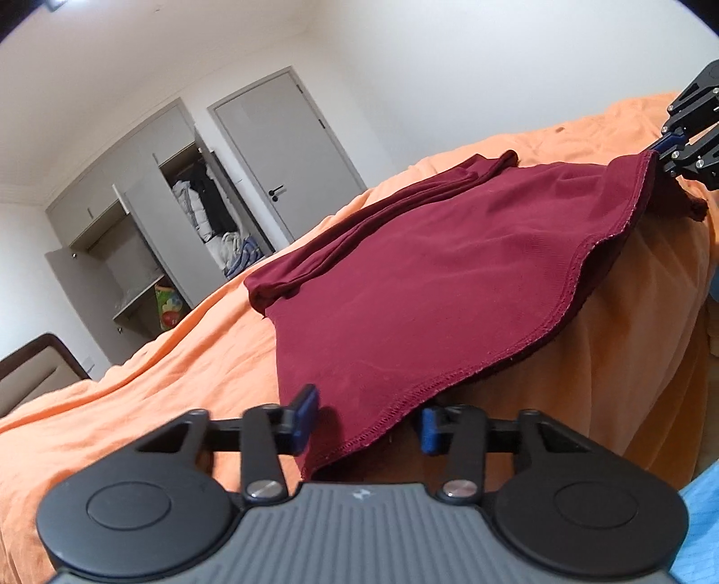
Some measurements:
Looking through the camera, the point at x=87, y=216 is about 84.7 inches away.
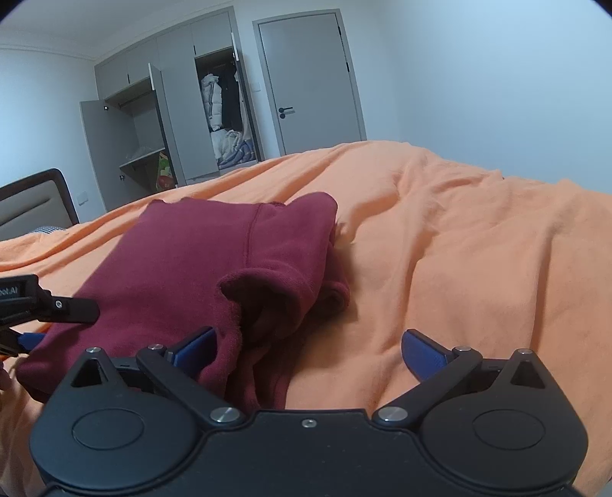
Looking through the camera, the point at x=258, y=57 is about 86.1 inches away.
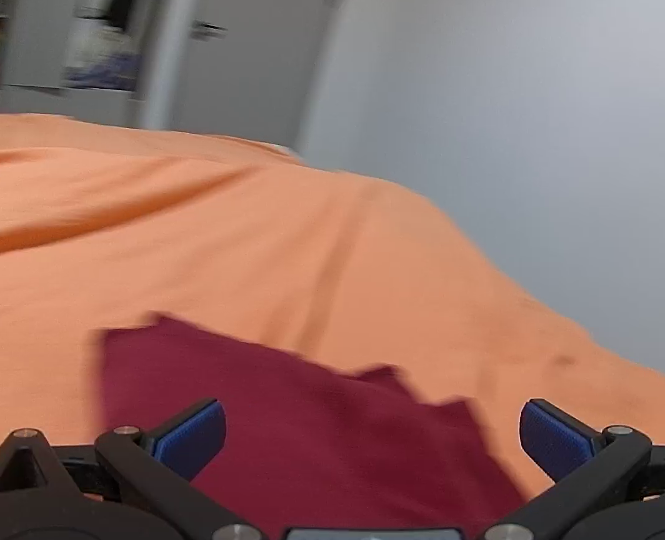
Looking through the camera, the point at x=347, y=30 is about 103.5 inches away.
